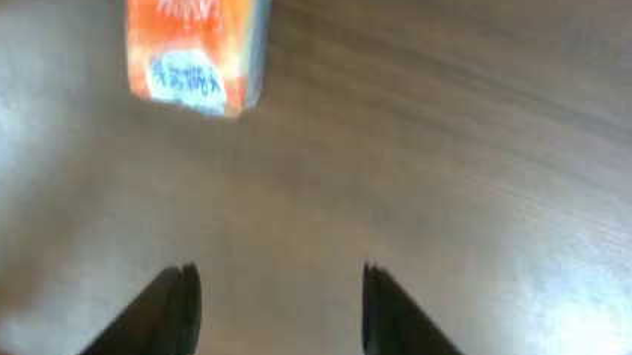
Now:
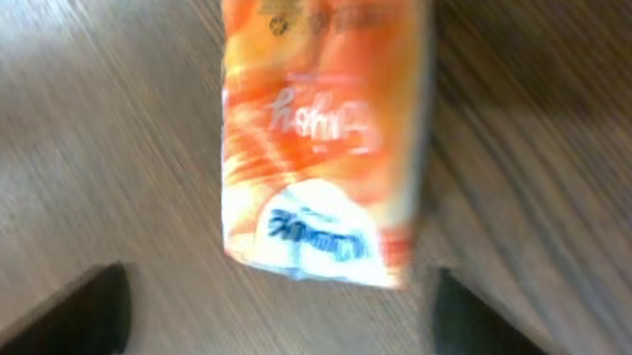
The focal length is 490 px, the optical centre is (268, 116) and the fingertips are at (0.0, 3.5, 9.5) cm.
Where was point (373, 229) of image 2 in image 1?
[222, 76]
